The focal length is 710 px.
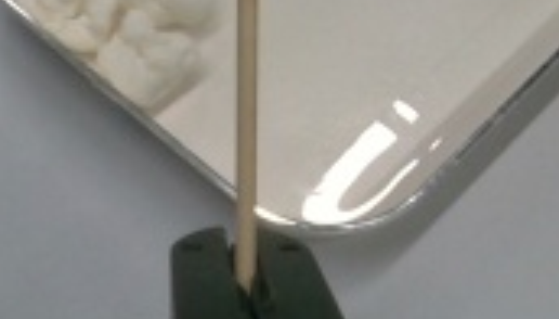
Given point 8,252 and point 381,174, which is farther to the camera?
point 381,174

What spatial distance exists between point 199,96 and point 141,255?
5.1 cm

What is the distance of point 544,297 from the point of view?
0.183 meters

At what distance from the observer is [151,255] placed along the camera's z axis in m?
0.175

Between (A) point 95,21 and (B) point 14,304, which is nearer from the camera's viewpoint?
(B) point 14,304

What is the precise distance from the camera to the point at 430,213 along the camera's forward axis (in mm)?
192

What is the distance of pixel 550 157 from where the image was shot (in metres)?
0.206

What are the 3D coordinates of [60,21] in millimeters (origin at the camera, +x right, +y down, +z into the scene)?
(-62, -39, 199)

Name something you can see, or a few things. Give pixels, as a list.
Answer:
- thin wooden skewer (245, 53)

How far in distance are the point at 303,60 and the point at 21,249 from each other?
3.83 inches

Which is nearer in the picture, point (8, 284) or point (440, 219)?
point (8, 284)

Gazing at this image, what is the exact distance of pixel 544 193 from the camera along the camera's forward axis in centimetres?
20.0

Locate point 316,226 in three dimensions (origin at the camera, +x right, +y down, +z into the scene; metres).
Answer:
(0.008, 0.016, 0.168)

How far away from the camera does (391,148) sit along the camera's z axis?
0.200 meters

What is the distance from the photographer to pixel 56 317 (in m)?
0.163

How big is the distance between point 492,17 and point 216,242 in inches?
5.96

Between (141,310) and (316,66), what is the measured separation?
0.293 ft

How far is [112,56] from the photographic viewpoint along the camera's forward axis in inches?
7.60
